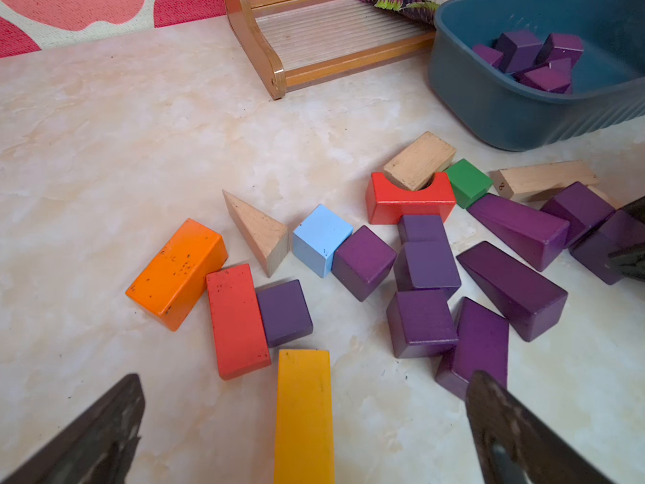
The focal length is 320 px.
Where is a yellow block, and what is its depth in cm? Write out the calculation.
Pixel: (302, 419)
Edges: (276, 422), (332, 422)
Size in pixels = 332 - 276 = 56 px
Physical size ≈ 2.9 cm
Depth = focal length * physical size / size in pixels = 320 * 2.9 / 56 = 16.6 cm
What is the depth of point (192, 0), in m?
0.46
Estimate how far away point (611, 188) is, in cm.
26.8
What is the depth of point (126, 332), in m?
0.21
